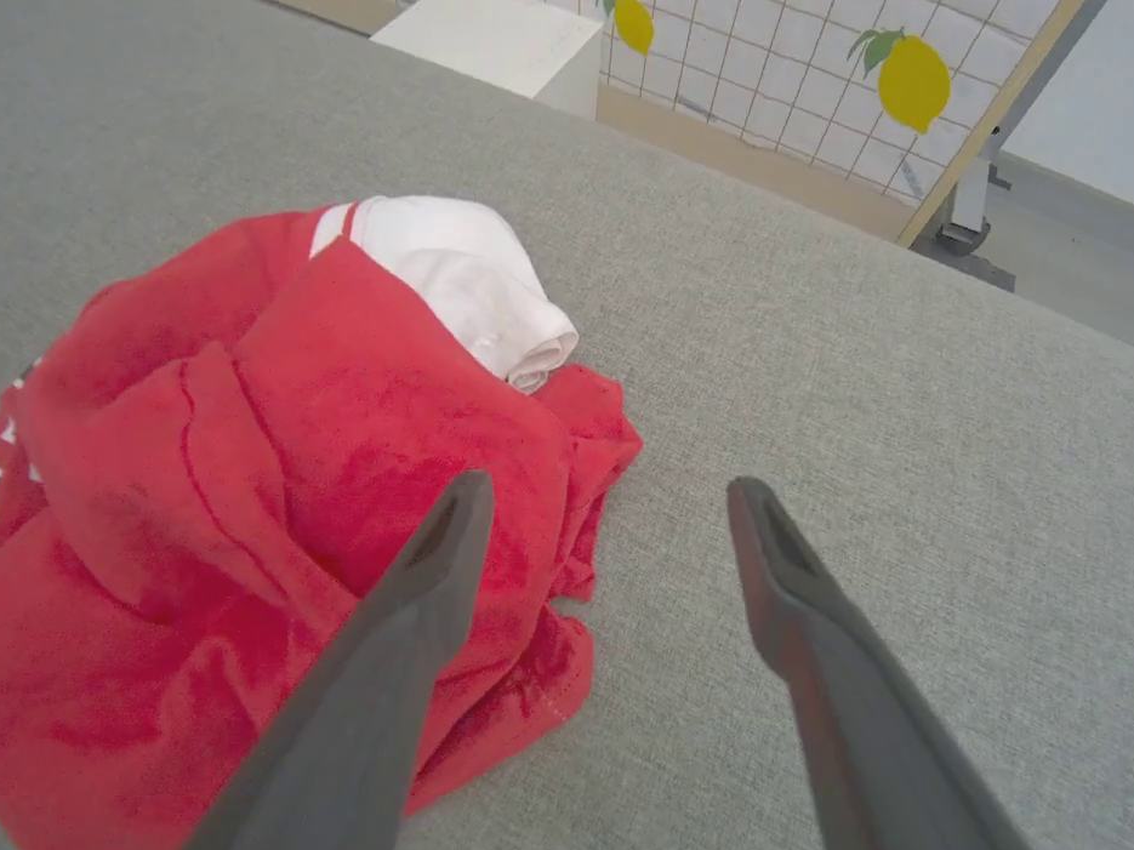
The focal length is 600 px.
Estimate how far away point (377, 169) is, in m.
0.280
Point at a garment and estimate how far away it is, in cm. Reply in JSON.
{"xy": [440, 240], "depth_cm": 22.2}
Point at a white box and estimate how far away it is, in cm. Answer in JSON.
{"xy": [517, 44], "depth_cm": 71.4}
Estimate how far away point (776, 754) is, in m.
0.181
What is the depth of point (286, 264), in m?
0.198
